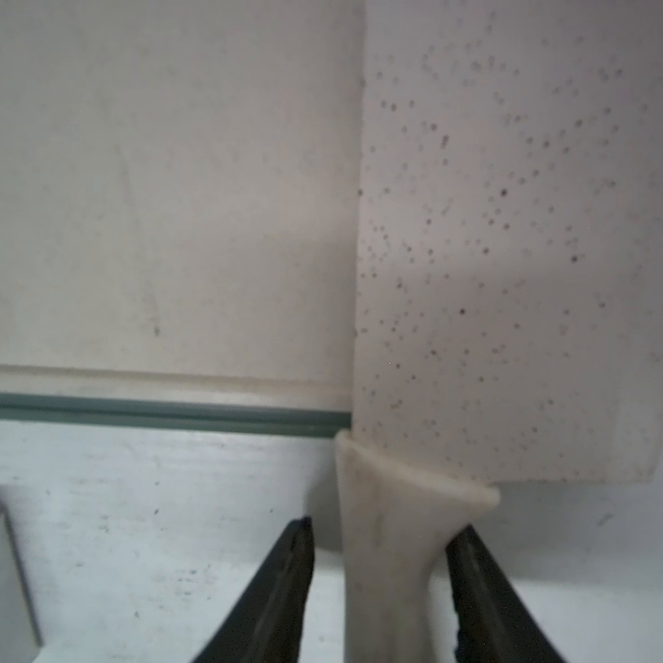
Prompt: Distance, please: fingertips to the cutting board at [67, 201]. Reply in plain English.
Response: Something like 0.100 meters.

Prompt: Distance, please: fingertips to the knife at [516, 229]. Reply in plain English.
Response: Something like 0.078 meters.

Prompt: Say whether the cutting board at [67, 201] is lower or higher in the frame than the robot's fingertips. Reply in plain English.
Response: The cutting board at [67, 201] is higher in the frame.

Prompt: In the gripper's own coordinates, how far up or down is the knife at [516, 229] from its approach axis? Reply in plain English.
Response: The gripper should go 0.072 meters up.

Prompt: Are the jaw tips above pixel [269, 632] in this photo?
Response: Yes.

